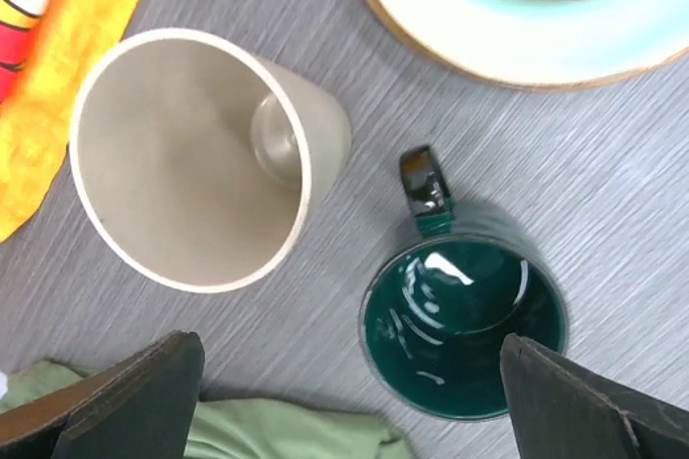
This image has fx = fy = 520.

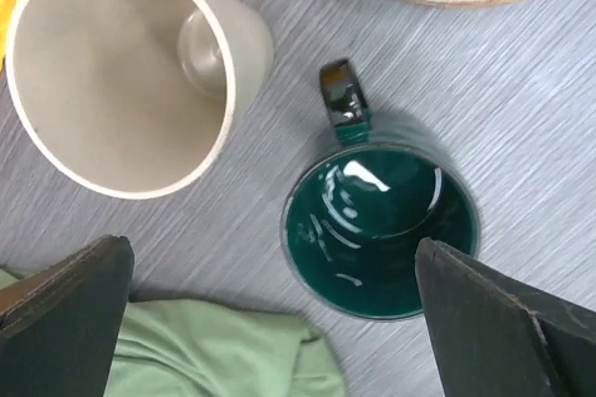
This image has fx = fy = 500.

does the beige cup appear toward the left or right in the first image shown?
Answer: Left.
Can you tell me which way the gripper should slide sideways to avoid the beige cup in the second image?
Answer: Right.
